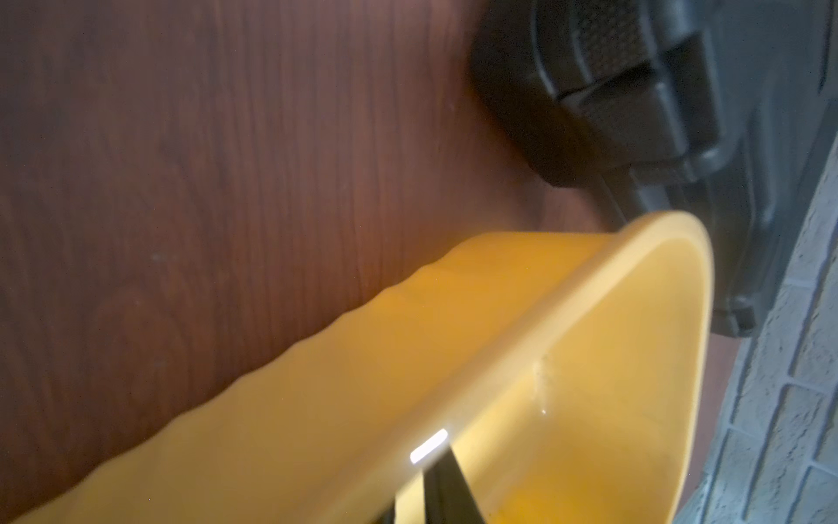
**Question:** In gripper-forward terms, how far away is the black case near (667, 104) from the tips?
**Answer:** about 2 cm

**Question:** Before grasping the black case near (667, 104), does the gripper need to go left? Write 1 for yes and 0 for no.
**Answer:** 0

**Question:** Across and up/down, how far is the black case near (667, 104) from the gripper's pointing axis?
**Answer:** 6 cm to the right, then 9 cm up

